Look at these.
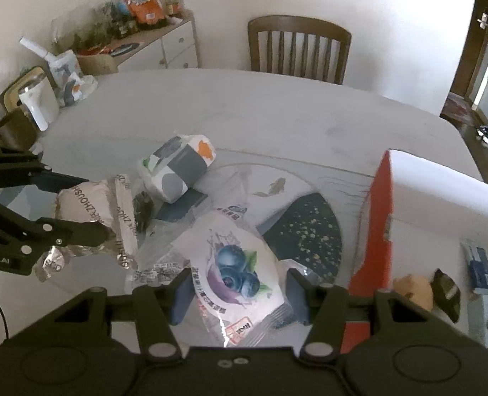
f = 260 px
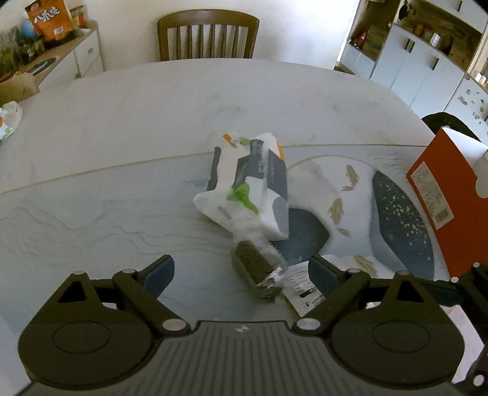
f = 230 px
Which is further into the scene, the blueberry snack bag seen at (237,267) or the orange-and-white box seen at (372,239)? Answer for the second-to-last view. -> the orange-and-white box
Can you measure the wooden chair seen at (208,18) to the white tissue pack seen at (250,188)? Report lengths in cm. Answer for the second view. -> 100.5 centimeters
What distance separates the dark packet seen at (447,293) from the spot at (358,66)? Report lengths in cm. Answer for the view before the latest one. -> 114.7 centimeters
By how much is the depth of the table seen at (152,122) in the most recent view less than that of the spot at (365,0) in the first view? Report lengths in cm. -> 50.3 centimeters
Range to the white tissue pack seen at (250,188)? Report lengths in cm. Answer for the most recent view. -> 17.7 centimeters
